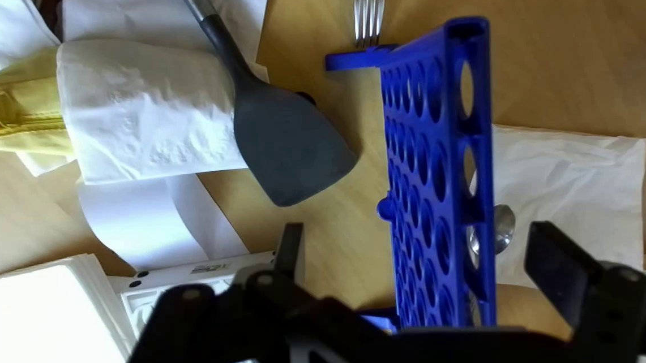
Q1. Which is the far one, the surface at 481,210 or the surface at 403,40?
A1. Of the two, the surface at 481,210 and the surface at 403,40, the farther is the surface at 403,40.

Q2. Checking: how far is the surface at 201,158 from my camera right now?
A2. Seen from the camera, the surface at 201,158 lies at a depth of 14.7 in.

Q3. depth from camera for the surface at 131,153
A3. Judging by eye, the surface at 131,153 is 14.0 in from the camera.

